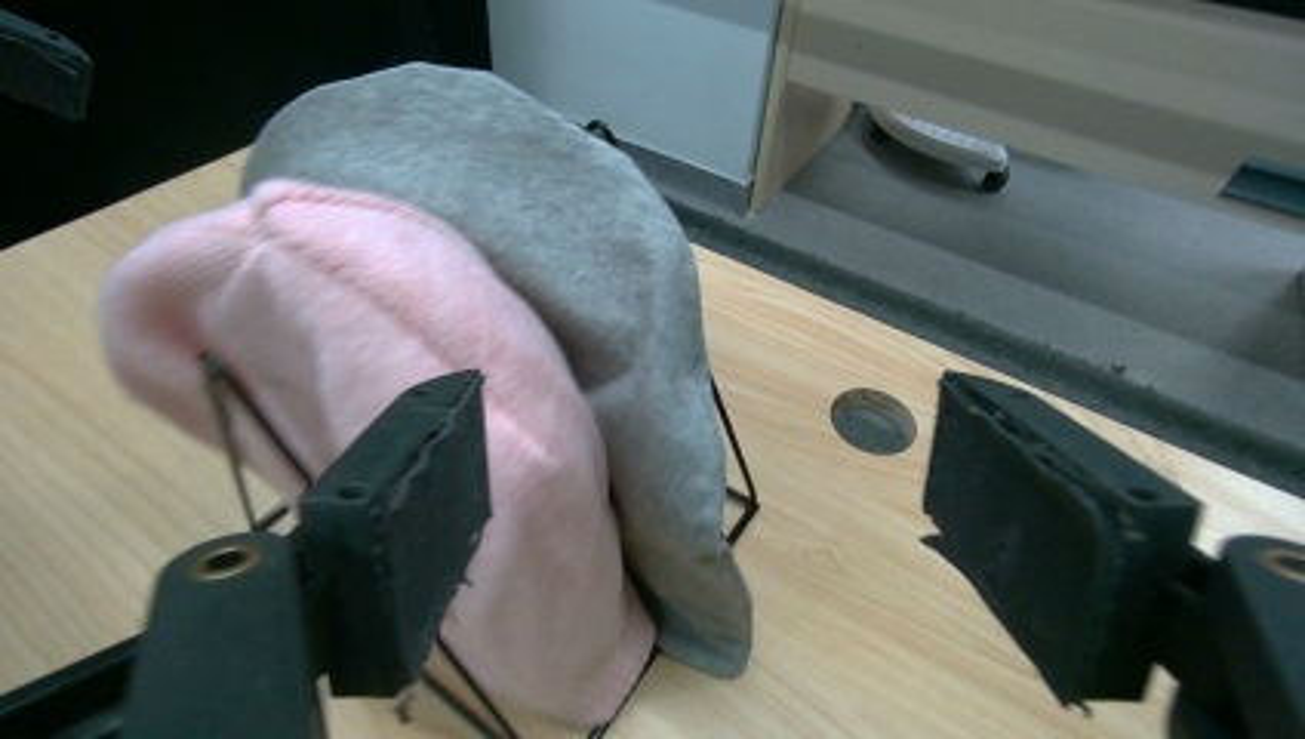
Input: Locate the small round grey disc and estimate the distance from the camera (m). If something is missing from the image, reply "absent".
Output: (872,420), 0.396 meters
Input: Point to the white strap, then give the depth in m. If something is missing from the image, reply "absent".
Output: absent
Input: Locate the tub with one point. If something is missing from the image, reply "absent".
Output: absent
